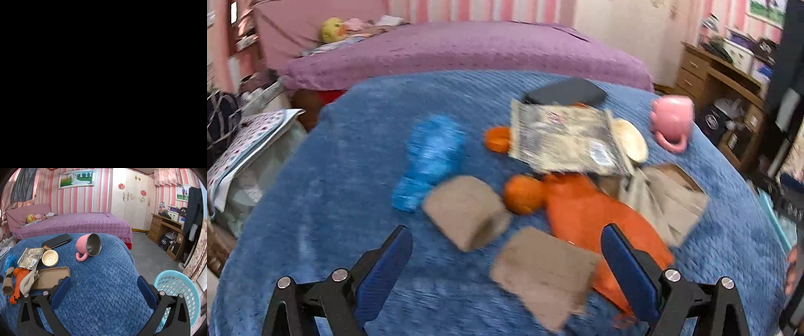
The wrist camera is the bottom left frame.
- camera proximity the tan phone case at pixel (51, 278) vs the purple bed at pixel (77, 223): tan phone case
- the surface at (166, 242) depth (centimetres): 140.4
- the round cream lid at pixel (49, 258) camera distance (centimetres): 22.8
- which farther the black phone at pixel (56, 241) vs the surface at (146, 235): surface at (146, 235)
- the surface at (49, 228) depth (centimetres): 86.3
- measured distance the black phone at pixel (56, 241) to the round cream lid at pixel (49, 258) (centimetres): 14.3
